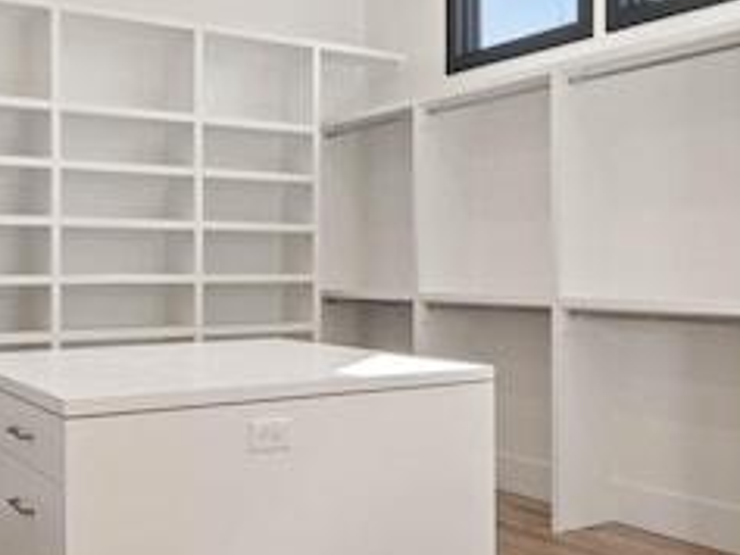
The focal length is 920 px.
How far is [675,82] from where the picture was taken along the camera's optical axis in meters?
3.62

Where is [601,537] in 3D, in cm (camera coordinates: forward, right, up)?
(358, 84, -98)

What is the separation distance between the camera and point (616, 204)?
380cm

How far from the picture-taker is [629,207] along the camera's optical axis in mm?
3771

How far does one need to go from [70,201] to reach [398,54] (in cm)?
195

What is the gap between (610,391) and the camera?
3772 mm

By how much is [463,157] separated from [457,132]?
123 mm

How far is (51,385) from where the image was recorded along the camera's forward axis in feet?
6.00

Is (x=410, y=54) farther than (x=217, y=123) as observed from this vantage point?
Yes

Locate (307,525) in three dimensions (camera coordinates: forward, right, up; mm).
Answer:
(1944, -141, -523)

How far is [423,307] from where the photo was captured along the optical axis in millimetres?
4184

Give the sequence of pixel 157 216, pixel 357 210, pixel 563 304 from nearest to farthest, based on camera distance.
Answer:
pixel 563 304 → pixel 157 216 → pixel 357 210

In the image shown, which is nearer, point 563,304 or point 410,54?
point 563,304

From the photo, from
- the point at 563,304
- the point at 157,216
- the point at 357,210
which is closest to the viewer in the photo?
the point at 563,304

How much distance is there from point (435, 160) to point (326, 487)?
254 centimetres

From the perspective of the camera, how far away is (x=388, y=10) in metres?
5.09

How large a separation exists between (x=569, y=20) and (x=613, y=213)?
3.07 feet

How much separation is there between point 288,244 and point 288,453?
2881 millimetres

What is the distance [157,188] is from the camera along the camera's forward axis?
430 centimetres

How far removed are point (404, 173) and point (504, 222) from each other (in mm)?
778

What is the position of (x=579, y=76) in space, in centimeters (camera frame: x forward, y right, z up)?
(365, 79, 78)

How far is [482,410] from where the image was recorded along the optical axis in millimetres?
2245
